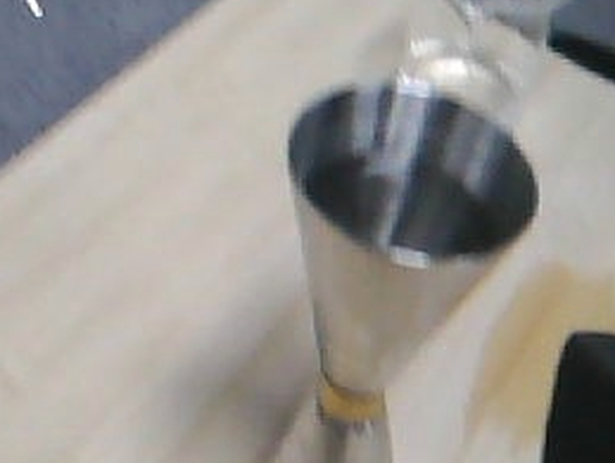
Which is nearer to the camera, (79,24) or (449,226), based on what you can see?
(449,226)

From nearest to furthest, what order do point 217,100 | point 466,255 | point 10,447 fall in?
1. point 466,255
2. point 10,447
3. point 217,100

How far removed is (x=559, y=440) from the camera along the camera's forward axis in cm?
11.9

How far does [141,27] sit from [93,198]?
11.6 cm

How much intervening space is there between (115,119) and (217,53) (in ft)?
0.18

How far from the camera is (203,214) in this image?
1.187 ft

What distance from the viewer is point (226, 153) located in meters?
0.38

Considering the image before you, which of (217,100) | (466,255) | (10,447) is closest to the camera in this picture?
(466,255)

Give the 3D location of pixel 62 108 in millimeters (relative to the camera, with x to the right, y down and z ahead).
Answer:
(-87, -43, 409)

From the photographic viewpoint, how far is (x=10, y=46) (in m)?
0.43

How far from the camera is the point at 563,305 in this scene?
0.36 meters

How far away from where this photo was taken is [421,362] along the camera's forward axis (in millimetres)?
337

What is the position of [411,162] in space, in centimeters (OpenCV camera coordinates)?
(2.1, -1.4, 23.9)

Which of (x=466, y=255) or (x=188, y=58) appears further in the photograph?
(x=188, y=58)

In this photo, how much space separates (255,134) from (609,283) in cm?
12.0

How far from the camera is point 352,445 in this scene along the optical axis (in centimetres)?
28.1

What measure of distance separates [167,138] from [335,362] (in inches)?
5.99

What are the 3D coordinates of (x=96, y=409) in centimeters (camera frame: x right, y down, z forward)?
(-5.4, 4.5, 30.6)

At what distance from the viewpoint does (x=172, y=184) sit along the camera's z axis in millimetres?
368

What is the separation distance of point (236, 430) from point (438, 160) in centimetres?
10.8

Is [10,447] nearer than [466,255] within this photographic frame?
No

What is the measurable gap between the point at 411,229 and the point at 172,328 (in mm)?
115

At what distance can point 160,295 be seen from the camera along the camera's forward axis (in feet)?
1.10
